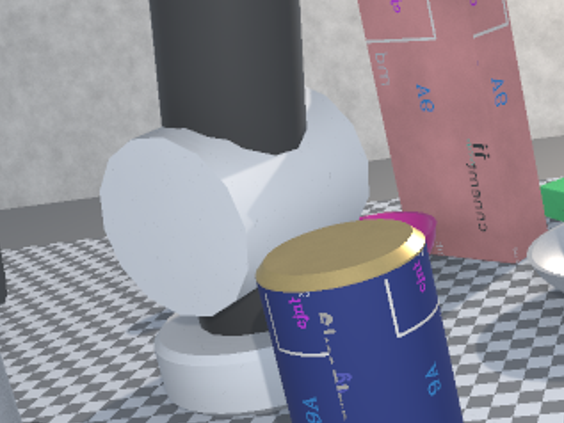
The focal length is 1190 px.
Does point (280,55) lie beyond 1.2 meters of the camera? no
Tell me: the box @ (454,107) or the can @ (370,390), which is nearer the camera? the can
How far is the box @ (454,107) from the can @ (370,390)? 0.333 meters
Check whether the distance from the camera to point (150,324) exceeds 2 meters. no
